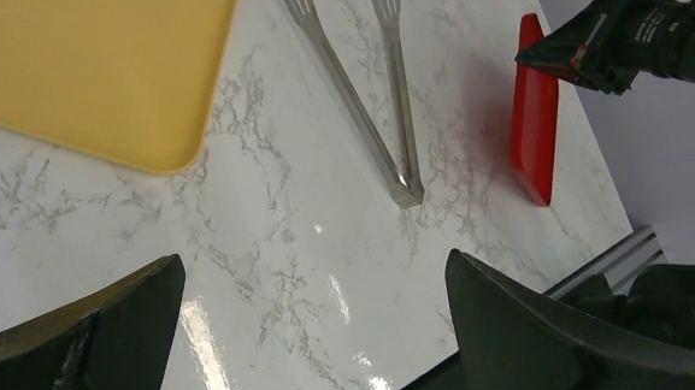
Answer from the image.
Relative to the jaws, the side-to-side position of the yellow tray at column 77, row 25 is 18cm left.
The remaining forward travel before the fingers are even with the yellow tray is 25cm.
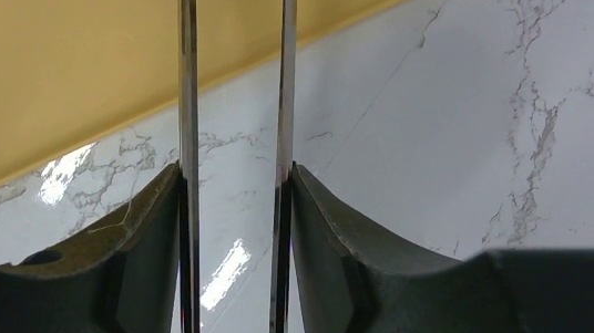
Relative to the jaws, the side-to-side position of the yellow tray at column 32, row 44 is 10cm left.
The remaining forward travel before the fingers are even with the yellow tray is 9cm.
